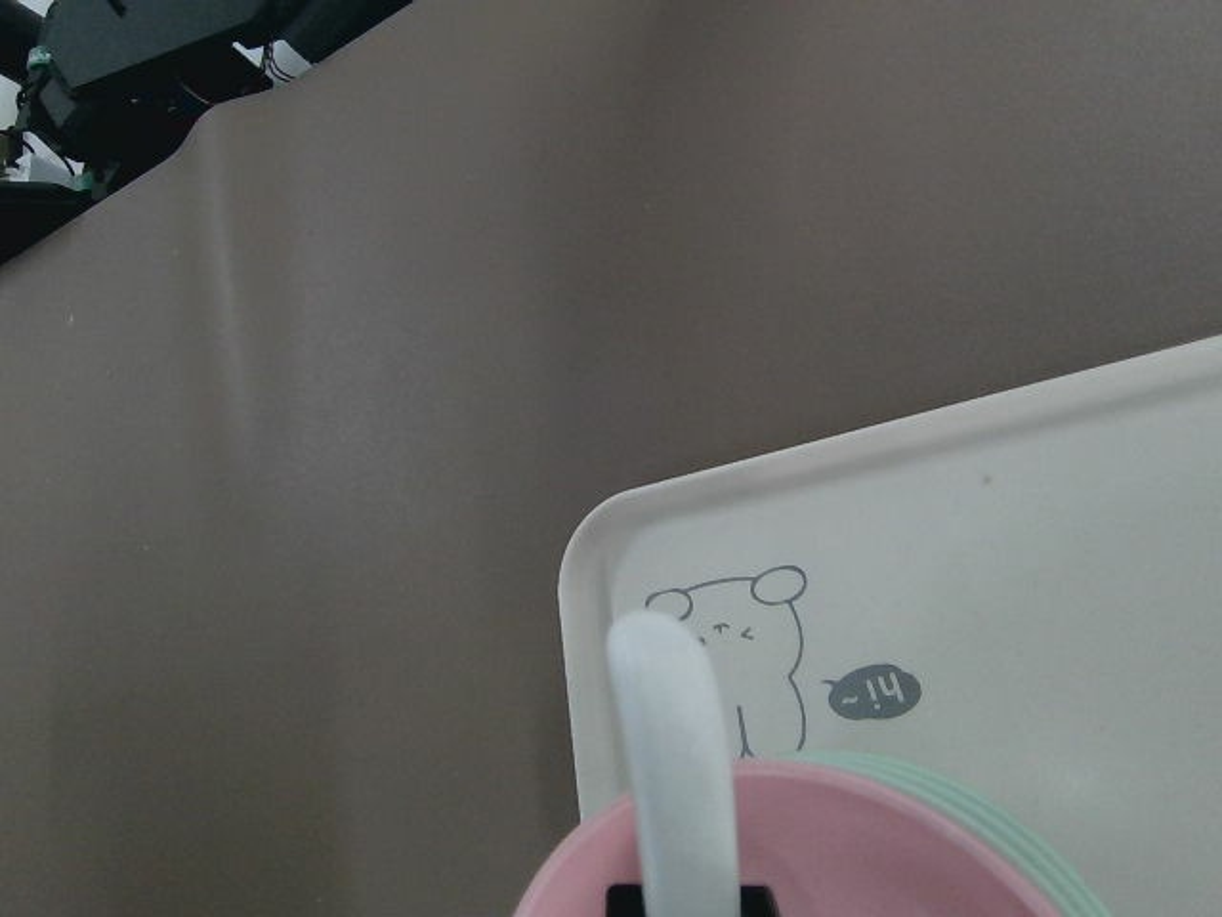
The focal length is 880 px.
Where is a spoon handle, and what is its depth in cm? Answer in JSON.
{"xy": [669, 765], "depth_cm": 20.5}
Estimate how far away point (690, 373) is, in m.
0.329
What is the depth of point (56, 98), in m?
0.596
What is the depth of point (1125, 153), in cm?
26.9
